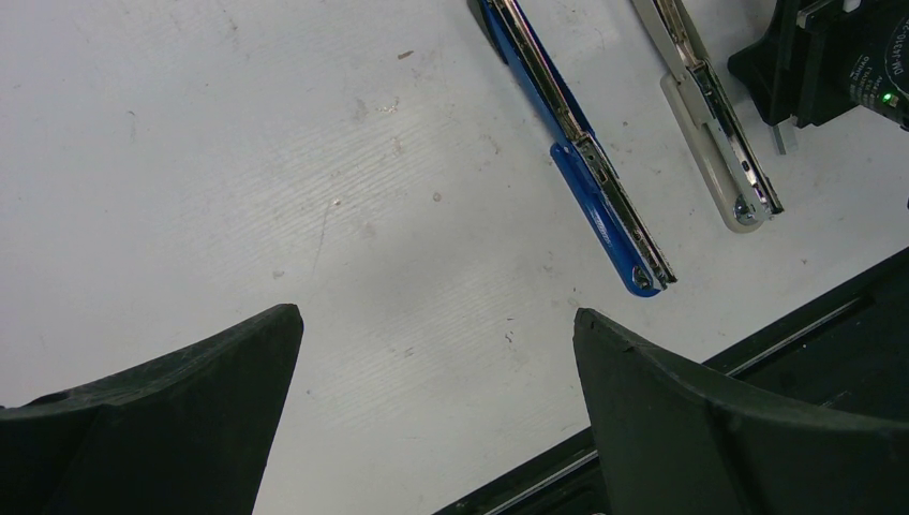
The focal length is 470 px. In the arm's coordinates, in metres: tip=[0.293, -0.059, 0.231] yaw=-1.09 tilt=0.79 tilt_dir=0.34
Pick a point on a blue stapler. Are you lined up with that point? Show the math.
Blue stapler: pixel (579, 156)
Where the gripper would land if it went straight down: (408, 256)
Error right in the image ≈ 0.129 m
Error up in the image ≈ 0.078 m
Image right, in the arm's axes = (cos(yaw), sin(yaw)) = (cos(-1.09), sin(-1.09)) = (0.462, -0.887)
Image up, in the arm's axes = (-sin(yaw), cos(yaw)) = (0.887, 0.462)
Move = error right * image right + error up * image up = 0.129 * (0.462, -0.887) + 0.078 * (0.887, 0.462) = (0.129, -0.078) m
Goal = tip + move = (0.293, -0.059) + (0.129, -0.078) = (0.422, -0.137) m
Length of the move = sqrt(0.129^2 + (-0.078)^2) = 0.151 m
Lined up (within 0.02 m)? 0.151 >= 0.02, so no
